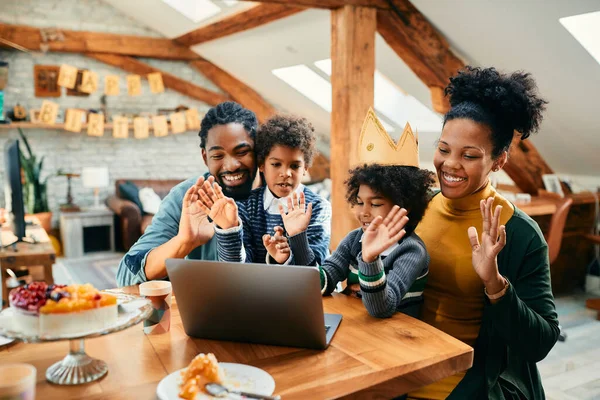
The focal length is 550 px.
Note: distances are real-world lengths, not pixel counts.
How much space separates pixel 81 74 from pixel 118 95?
456mm

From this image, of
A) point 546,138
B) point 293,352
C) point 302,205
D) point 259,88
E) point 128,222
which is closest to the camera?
point 293,352

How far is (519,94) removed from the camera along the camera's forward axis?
150 cm

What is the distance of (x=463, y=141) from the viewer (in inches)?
59.5

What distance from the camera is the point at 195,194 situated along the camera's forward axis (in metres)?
1.55

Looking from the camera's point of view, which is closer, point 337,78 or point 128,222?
point 337,78

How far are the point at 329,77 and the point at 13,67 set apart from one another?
3468 mm

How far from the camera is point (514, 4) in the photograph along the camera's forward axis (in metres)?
3.06

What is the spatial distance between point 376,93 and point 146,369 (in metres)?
4.75

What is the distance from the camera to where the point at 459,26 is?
3545 mm

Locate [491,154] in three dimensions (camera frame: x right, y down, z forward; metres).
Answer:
(0.53, -0.13, 1.53)

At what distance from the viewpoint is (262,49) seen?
5363 mm

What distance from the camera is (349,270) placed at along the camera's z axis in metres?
1.65

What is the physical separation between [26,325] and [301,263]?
75cm

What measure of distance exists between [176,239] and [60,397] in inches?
28.1

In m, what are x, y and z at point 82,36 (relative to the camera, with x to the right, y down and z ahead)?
(-2.39, -1.80, 6.02)

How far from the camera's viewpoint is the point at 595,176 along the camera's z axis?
14.0 feet

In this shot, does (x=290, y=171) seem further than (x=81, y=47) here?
No

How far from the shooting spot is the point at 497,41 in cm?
343

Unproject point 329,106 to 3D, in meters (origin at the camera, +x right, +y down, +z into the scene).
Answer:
(0.32, -1.02, 5.97)

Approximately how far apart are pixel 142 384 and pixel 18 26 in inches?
229

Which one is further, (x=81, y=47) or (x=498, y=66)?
(x=81, y=47)

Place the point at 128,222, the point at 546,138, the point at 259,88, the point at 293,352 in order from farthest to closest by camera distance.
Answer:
1. the point at 259,88
2. the point at 128,222
3. the point at 546,138
4. the point at 293,352
